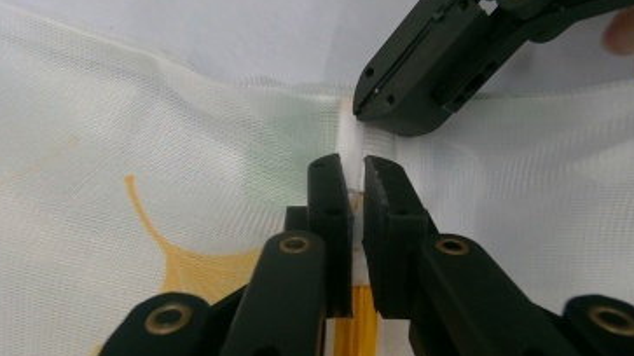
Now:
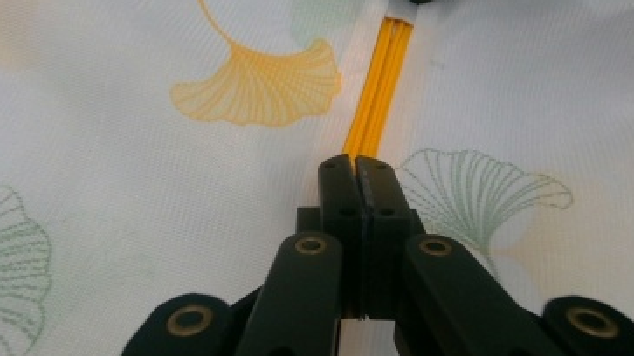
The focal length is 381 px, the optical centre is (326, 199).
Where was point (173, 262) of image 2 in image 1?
out of view
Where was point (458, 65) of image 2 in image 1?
hidden
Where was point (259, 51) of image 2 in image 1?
[206, 255]
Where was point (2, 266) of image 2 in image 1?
out of view
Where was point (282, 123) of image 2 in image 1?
hidden
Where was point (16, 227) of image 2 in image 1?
out of view
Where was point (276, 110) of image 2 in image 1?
hidden
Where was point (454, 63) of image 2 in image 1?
hidden
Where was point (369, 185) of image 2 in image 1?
on the gripper
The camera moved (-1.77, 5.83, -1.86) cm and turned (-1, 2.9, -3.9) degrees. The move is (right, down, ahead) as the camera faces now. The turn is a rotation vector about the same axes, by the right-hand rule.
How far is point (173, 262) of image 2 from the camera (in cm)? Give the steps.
Same point in image 1: out of view, so can't triangulate
Depth ~ 10.1 cm
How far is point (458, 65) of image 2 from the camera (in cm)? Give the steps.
Same point in image 1: hidden, so can't triangulate
Depth ~ 12.9 cm
